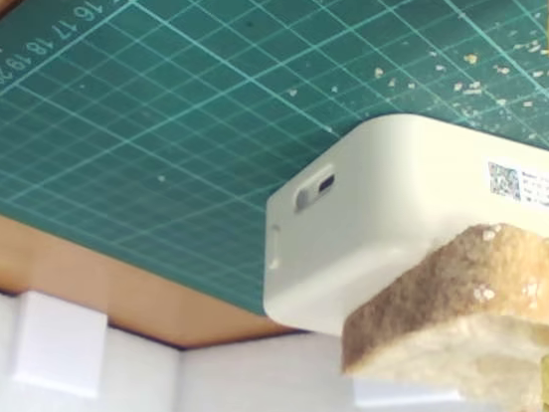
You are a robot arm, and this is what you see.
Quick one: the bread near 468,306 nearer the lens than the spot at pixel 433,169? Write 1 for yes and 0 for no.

1

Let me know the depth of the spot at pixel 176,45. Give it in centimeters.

26.3 centimeters.

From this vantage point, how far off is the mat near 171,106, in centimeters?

29.9 centimeters.

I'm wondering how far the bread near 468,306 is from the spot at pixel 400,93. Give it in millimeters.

85 millimeters.

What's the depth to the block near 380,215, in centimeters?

28.4 centimeters.

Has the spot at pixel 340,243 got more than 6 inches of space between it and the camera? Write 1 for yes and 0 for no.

1

